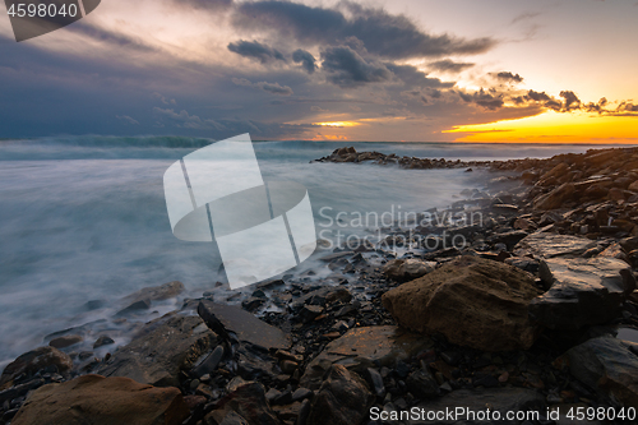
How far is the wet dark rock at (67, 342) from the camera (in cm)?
272.9
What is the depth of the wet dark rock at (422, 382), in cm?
172.2
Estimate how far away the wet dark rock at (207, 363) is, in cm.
215.2
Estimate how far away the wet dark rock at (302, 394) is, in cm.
183.7
